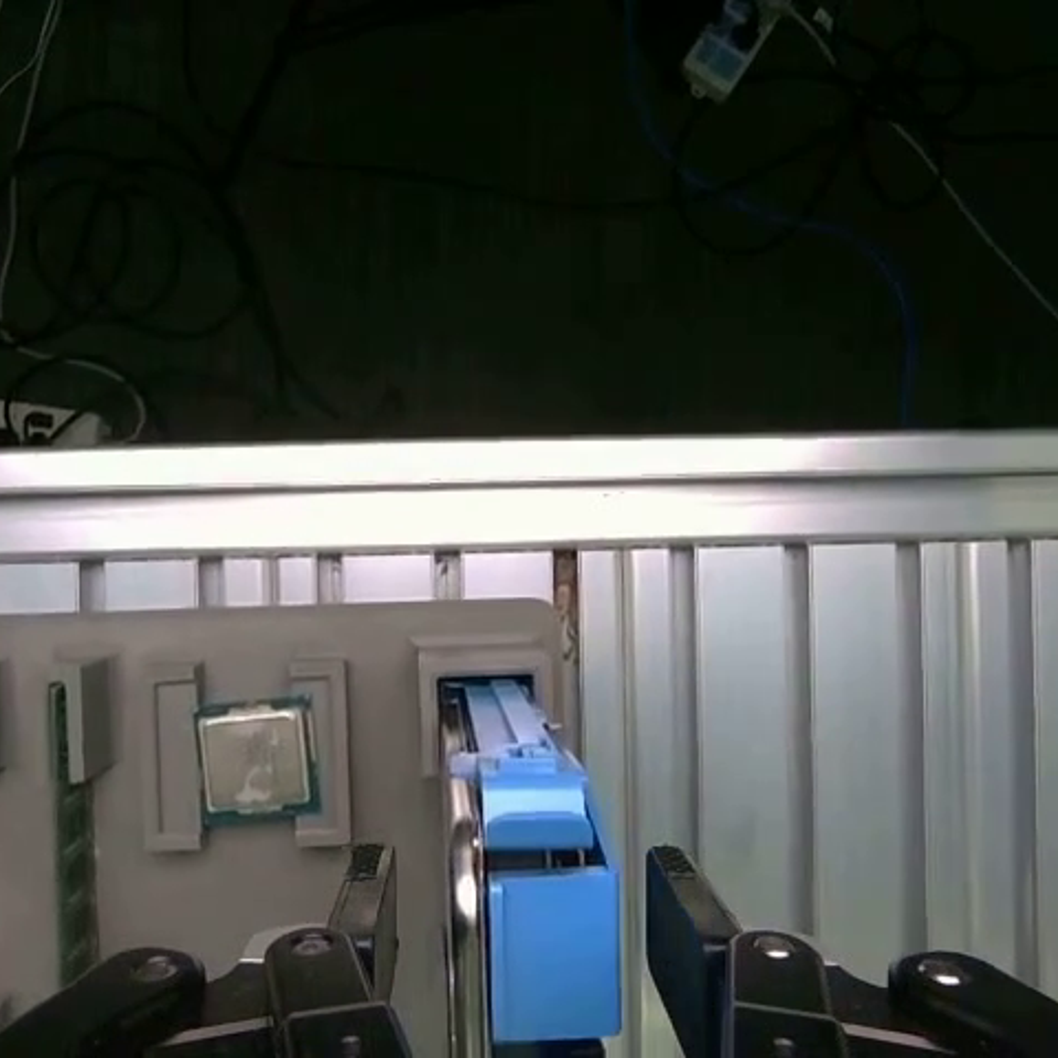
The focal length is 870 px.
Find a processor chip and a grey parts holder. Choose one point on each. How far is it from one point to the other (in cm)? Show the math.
Processor chip: pixel (256, 761), depth: about 27.2 cm
Grey parts holder: pixel (378, 640), depth: about 28.6 cm
Gap in the image plane: about 5.2 cm
Depth gap = 28.6 - 27.2 = 1.4 cm
Total distance = sqrt(gap in the image plane^2 + depth gap^2) = sqrt(5.2^2 + 1.4^2) = 5.4 cm
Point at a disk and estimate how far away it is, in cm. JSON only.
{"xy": [532, 882], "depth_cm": 13.6}
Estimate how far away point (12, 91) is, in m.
1.108
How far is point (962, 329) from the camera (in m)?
1.137
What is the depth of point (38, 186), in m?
1.108
